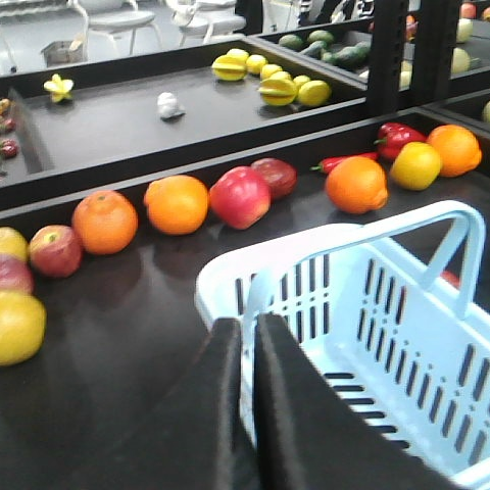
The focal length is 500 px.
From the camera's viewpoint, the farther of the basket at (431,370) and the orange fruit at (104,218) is the orange fruit.
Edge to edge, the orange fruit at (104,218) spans 8cm.
